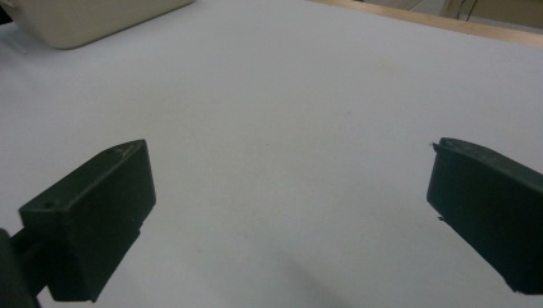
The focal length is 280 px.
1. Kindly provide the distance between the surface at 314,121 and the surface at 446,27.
12.5 inches.
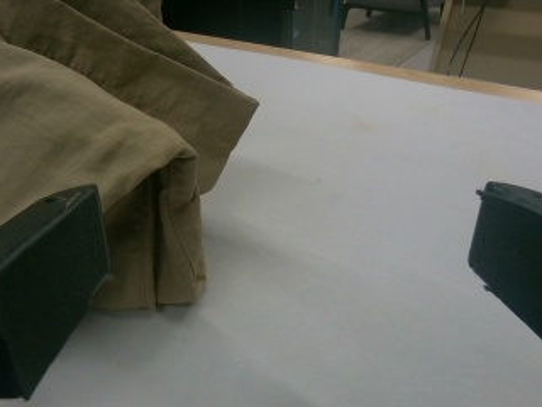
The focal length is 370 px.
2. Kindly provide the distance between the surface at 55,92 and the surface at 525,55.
61.2 inches.
